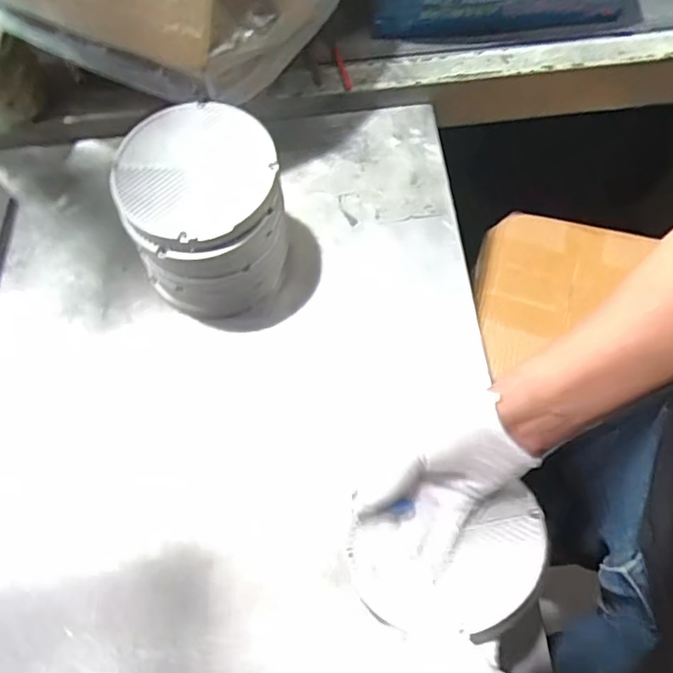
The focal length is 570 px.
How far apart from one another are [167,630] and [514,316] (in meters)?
0.620

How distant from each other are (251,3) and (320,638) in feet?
1.841

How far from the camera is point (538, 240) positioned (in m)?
0.928

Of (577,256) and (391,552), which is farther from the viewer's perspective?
(577,256)

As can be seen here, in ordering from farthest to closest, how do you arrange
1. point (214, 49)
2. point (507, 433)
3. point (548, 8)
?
point (548, 8) > point (214, 49) > point (507, 433)

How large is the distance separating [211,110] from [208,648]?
0.474 metres

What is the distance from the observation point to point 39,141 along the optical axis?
0.697 meters

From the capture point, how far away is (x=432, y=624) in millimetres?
374

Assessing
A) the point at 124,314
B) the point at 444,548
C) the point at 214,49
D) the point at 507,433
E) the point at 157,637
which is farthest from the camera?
the point at 124,314

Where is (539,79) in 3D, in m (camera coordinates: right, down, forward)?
(0.248, -0.315, 0.701)

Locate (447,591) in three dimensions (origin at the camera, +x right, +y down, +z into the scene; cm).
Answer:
(7.4, 17.0, 38.0)

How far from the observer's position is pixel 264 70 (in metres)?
0.589

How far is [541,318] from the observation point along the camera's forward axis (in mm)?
853

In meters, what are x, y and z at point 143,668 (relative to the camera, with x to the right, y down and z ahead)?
(-0.161, 0.276, 0.476)

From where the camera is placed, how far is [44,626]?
49.1 centimetres

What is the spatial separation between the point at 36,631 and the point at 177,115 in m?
0.471

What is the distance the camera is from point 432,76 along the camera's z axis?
0.695 meters

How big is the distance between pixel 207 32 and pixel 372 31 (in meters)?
0.314

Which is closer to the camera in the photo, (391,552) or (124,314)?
(391,552)

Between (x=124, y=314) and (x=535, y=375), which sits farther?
(x=124, y=314)

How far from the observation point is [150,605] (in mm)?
492

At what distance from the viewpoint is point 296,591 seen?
49.4 cm

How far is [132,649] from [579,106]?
2.619 ft
